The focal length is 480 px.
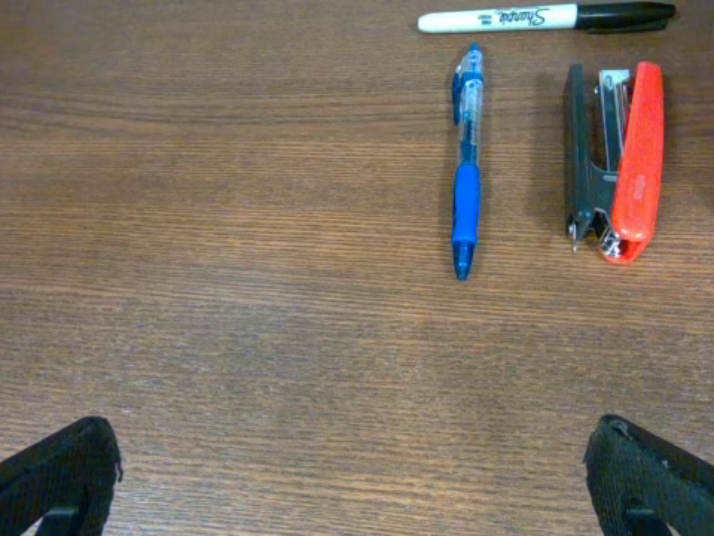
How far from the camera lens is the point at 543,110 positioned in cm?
24.6

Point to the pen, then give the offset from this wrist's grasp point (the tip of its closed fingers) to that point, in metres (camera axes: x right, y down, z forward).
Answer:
[464,179], offset (0.049, -0.074, 0.123)

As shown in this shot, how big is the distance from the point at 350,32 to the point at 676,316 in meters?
0.23

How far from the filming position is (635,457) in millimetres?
79

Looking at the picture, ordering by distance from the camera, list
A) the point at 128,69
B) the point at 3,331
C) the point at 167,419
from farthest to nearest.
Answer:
the point at 128,69 → the point at 3,331 → the point at 167,419

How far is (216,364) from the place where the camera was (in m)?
0.20

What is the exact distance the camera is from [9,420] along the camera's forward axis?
8.03 inches

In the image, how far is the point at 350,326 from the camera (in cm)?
20.4

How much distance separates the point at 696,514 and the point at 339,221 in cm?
18.2

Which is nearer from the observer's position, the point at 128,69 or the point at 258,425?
the point at 258,425

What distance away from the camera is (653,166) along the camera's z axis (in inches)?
7.80

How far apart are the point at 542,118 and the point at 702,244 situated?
0.09m

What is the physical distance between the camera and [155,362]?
20.8cm

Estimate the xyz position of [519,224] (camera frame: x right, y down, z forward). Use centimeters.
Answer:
(7.3, -2.0, 21.7)

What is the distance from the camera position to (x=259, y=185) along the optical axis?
0.809 feet

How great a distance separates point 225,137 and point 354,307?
127 mm

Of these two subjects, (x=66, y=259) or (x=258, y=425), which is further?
(x=66, y=259)

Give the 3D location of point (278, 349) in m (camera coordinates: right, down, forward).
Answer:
(-0.033, 0.034, 0.204)
